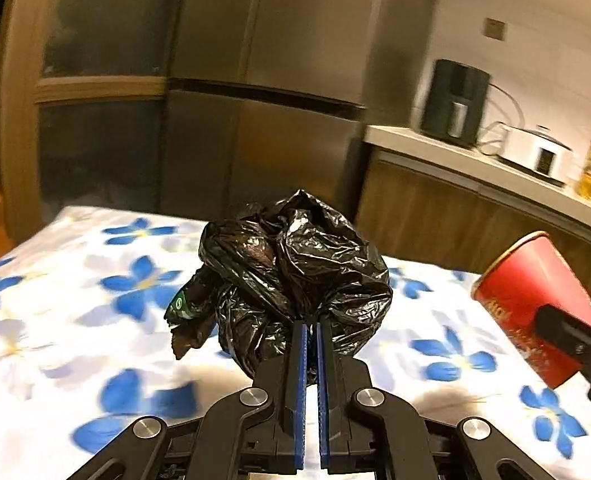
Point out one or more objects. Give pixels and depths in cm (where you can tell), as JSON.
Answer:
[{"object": "crumpled black plastic bag", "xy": [294, 276], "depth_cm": 14.1}, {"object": "steel fridge", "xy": [271, 58], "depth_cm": 85.1}, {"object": "wood-framed glass door", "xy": [92, 58]}, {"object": "flowered tablecloth", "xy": [36, 339], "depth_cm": 21.5}]

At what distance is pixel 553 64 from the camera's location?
95.8cm

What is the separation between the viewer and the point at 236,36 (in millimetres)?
882

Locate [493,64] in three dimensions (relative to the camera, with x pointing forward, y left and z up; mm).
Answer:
(1097, -801, 731)

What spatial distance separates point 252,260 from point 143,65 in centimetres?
124.9

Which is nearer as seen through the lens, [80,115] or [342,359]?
[342,359]

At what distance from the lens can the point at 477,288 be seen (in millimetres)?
184

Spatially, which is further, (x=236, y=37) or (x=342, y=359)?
(x=236, y=37)

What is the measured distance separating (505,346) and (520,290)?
25.5 centimetres

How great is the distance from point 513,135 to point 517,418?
102.6 cm

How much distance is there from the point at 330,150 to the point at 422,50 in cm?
73.6

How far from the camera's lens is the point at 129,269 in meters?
0.345

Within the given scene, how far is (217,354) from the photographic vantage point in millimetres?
265

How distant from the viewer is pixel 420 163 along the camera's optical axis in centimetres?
87.5

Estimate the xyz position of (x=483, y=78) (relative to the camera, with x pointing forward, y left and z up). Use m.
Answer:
(0.995, -0.667, 0.590)

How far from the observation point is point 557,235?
2.380 ft

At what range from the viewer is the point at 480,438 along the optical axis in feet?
0.193

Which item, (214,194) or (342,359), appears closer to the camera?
(342,359)
